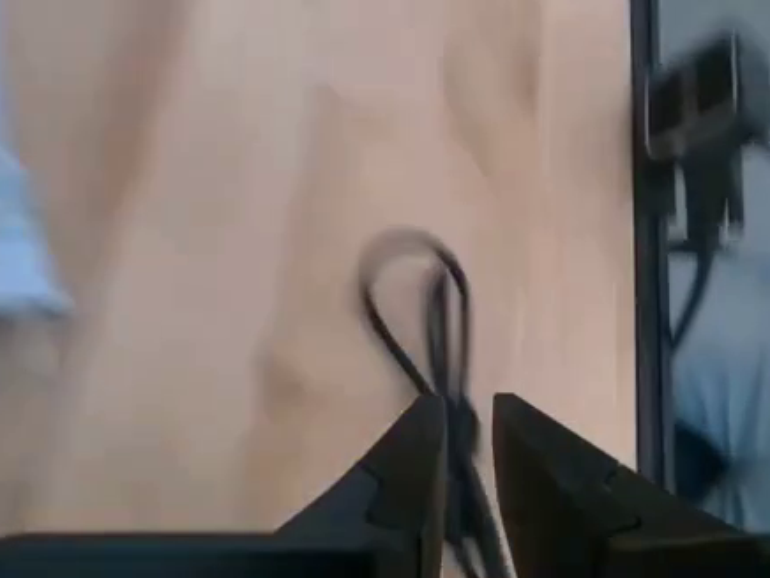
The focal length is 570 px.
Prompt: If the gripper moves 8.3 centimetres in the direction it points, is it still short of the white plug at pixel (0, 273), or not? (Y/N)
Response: N

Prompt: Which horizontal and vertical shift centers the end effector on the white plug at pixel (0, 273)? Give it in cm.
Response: left 11.0 and up 2.1

